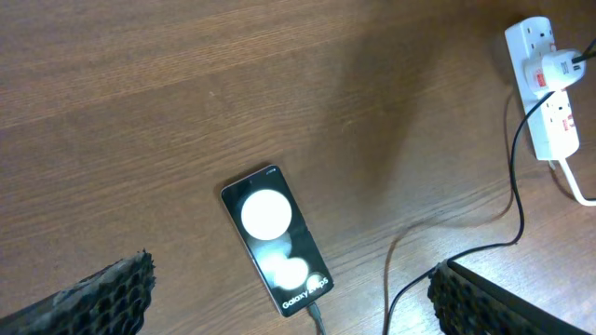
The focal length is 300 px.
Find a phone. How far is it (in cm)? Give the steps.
Pixel: (257, 198)
Opposite edges: (247, 177), (308, 303)
Apparent size = sqrt((308 - 247)**2 + (303 - 177)**2) = 140 px
Real size ~ 16.3 cm
Depth = focal length * real size / apparent size = 300 * 16.3 / 140 = 34.9 cm
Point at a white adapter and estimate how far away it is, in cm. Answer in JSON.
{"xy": [545, 69], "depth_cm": 39.3}
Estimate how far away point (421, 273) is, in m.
0.40
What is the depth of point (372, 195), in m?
0.38
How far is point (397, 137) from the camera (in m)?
0.39
